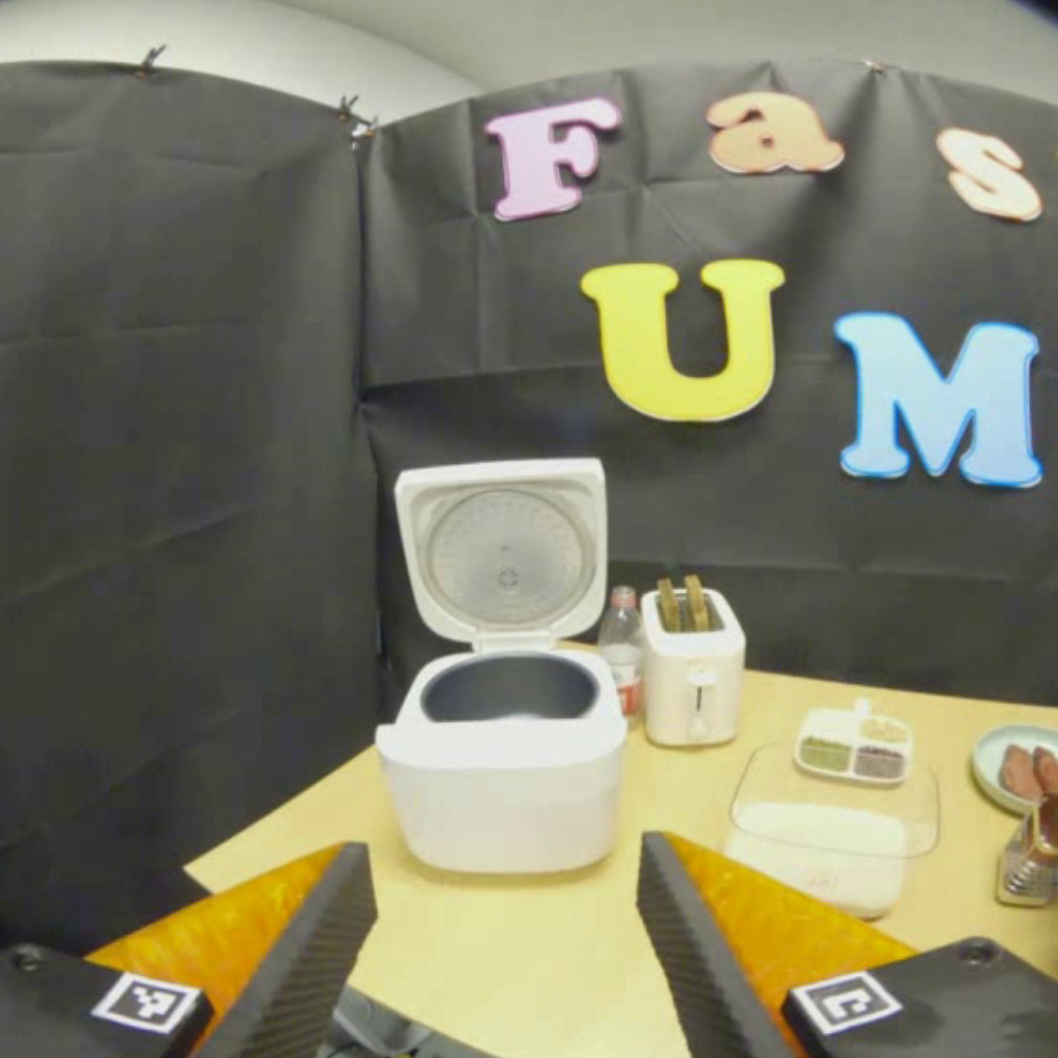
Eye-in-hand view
Q: If I'm looking through this camera, how far away is the table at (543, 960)? (in centimeters) Digits only.
A: 47.4
Q: how wide would u say the white toaster is
(in centimeters) Digits only.
A: 14.3
Q: Distance of the table relative to the small bottle at (622, 645)? (in centimeters) Digits only.
A: 50.2
Q: What is the distance between the camera and the small bottle? (in centimeters) Digits only.
A: 84.7
